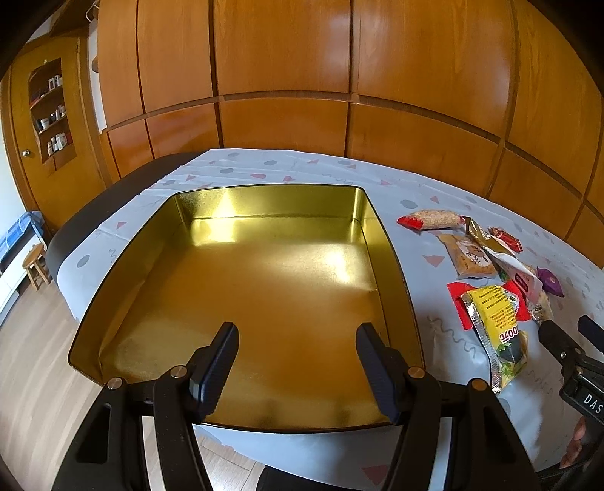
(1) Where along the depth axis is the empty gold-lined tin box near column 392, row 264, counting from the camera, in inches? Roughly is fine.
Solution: 8 in
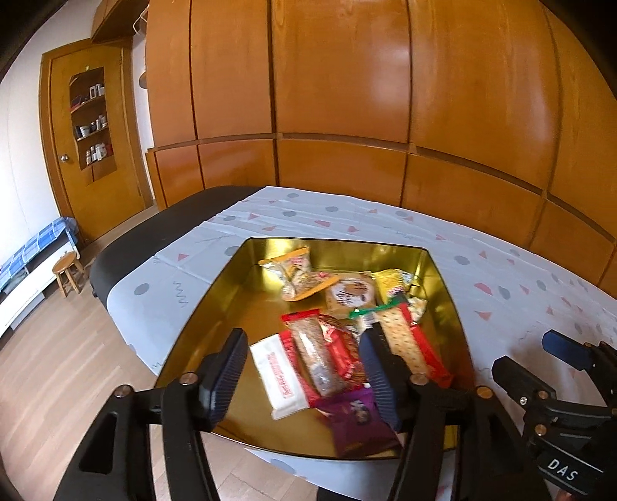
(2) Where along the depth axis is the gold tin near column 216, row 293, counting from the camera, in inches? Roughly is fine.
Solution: 11 in
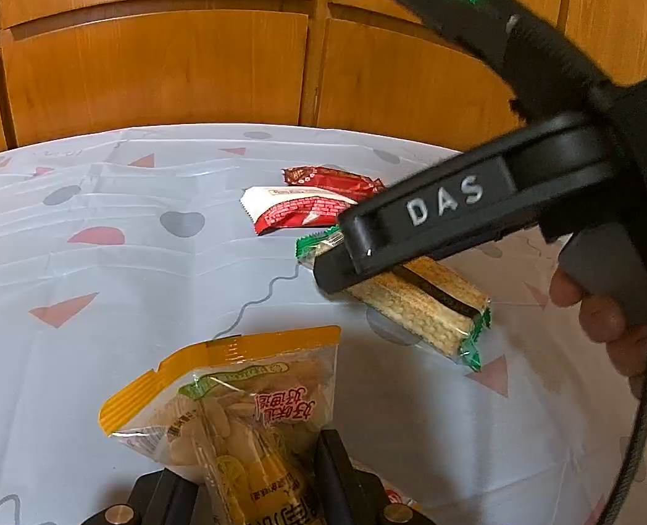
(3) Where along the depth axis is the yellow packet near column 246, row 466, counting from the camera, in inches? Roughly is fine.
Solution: 3 in
